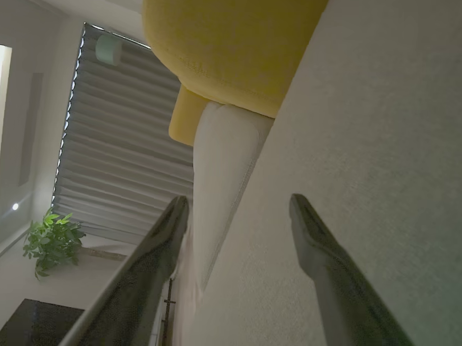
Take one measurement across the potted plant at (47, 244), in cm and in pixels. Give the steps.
Physical span ≈ 78.4 cm
Edge pixels: (28, 256), (80, 226)
Span in the image = √((80 − 28)² + (256 − 226)²) = 60 px
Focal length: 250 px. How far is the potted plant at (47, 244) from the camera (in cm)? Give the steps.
Depth = focal length × physical span ÷ span in the image = 250 × 78.4 ÷ 60 = 326.7 cm
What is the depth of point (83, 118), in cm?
357.7
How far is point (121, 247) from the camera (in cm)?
412.8
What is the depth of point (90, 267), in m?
3.487
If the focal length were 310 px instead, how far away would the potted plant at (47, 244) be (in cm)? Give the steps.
Depth = focal length × physical span ÷ span in the image = 310 × 78.4 ÷ 60 = 405.1 cm
